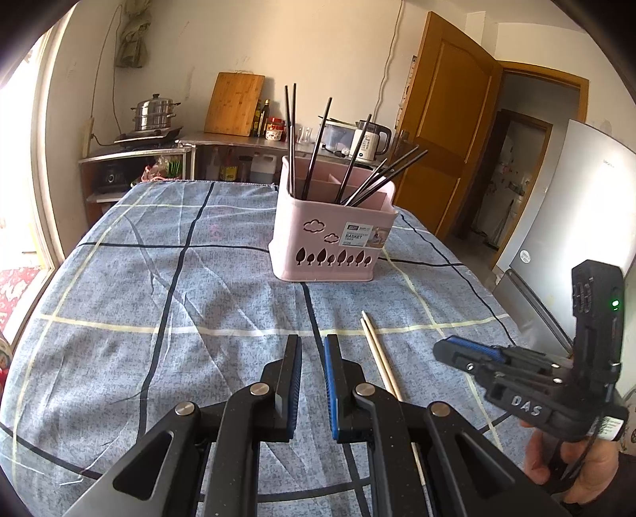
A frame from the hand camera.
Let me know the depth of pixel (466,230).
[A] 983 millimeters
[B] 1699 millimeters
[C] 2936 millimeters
[C] 2936 millimeters
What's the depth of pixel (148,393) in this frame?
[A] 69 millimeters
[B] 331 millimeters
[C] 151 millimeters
[C] 151 millimeters
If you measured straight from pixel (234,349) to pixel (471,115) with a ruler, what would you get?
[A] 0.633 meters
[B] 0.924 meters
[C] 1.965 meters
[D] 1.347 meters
[C] 1.965 meters
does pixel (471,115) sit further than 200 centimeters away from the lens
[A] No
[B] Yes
[A] No
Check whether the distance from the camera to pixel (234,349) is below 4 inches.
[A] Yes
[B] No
[B] No
